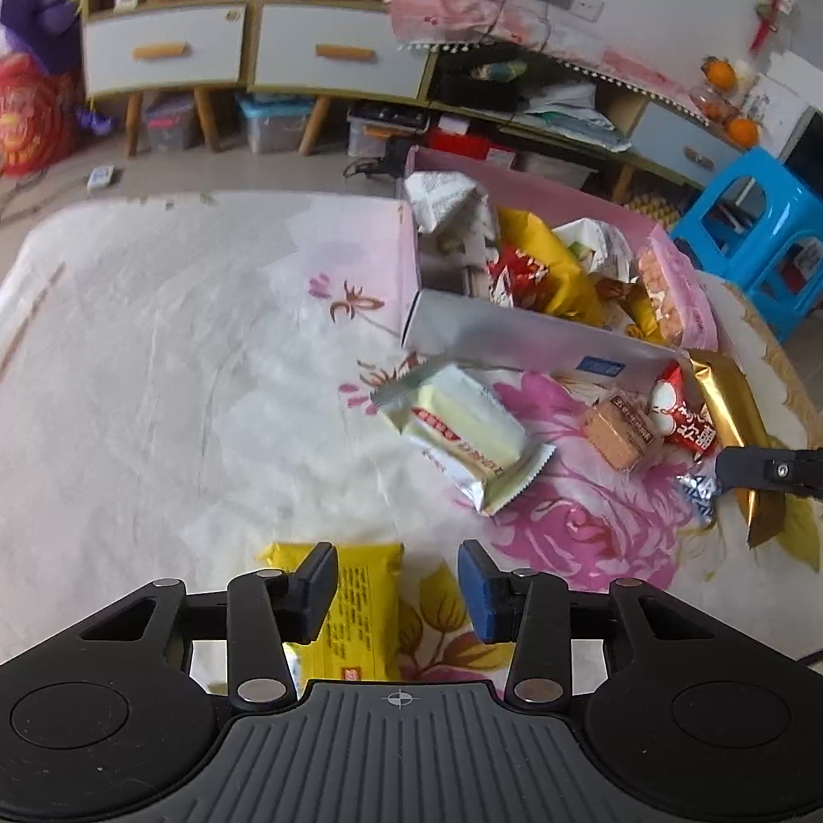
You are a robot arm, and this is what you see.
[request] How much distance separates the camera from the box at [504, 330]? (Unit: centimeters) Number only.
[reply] 25.5
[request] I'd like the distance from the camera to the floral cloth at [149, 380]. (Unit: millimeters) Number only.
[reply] 230
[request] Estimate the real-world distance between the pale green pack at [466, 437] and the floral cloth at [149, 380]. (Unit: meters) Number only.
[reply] 0.173
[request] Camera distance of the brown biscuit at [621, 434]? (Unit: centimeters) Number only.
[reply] 24.6
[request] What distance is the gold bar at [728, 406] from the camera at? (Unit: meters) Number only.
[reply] 0.182
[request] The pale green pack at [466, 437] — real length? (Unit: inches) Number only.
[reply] 3.4
